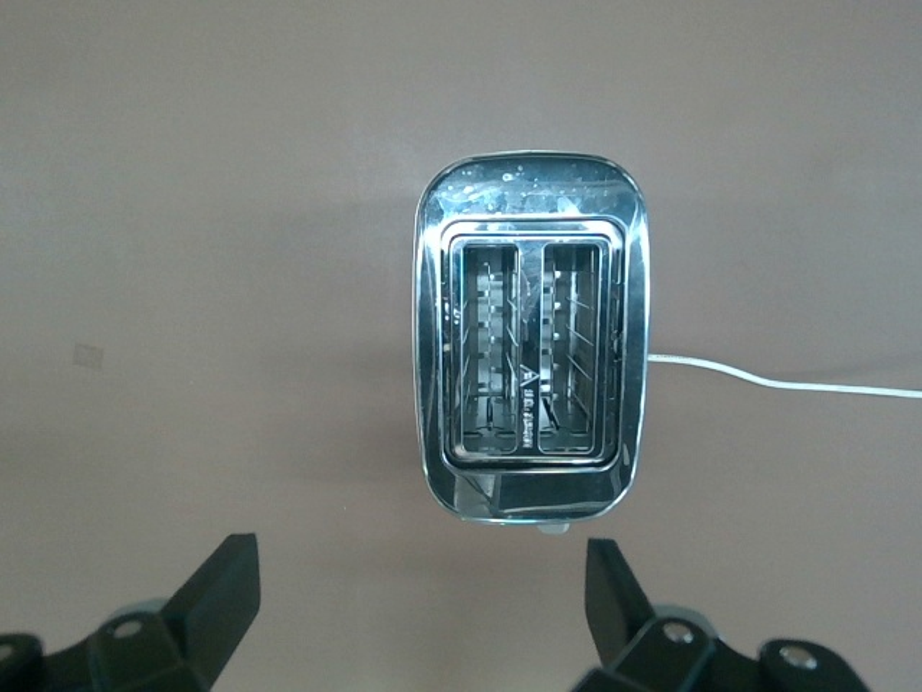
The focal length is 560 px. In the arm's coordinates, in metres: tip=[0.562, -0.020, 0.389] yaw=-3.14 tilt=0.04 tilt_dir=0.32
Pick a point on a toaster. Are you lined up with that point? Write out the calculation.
Toaster: pixel (529, 359)
Where the gripper would land: (457, 397)
Gap right in the picture: about 0.047 m
Gap up in the picture: about 0.026 m
Picture right, in the arm's axes = (cos(yaw), sin(yaw)) = (cos(-3.14), sin(-3.14)) = (-1.000, -0.002)
Picture up, in the arm's axes = (-sin(yaw), cos(yaw)) = (0.002, -1.000)
Move = gap right * picture right + gap up * picture up = 0.047 * (-1.000, -0.002) + 0.026 * (0.002, -1.000) = (-0.047, -0.026) m
New position = tip + move = (0.562, -0.020) + (-0.047, -0.026) = (0.515, -0.046) m
Distance to move = sqrt((-0.047)^2 + (-0.026)^2) = 0.054 m
Lined up (within 0.02 m)? 0.054 >= 0.02, so no
